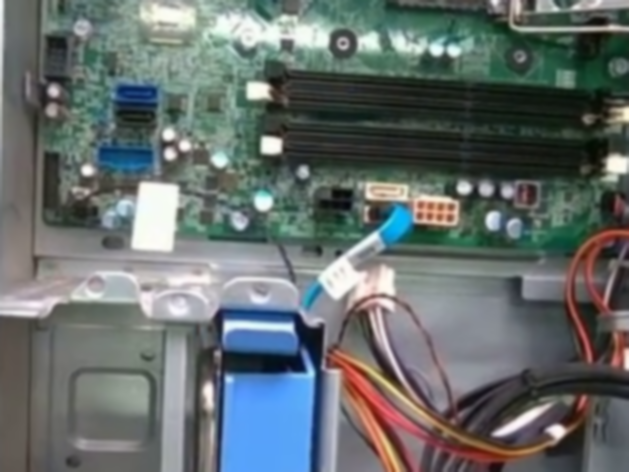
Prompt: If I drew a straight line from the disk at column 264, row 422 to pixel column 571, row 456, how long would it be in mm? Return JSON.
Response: {"answer_mm": 227}

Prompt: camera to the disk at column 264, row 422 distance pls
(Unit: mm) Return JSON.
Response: {"answer_mm": 165}

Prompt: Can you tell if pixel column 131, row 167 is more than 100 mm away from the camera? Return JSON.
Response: {"answer": true}

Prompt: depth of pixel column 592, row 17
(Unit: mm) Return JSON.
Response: {"answer_mm": 320}

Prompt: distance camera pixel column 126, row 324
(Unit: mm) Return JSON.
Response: {"answer_mm": 309}

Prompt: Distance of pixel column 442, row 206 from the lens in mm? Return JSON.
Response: {"answer_mm": 309}

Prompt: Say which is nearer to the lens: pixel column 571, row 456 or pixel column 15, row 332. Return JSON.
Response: {"answer": "pixel column 15, row 332"}

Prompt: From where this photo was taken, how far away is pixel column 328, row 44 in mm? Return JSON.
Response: {"answer_mm": 311}

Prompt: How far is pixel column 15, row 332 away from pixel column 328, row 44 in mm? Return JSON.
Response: {"answer_mm": 170}

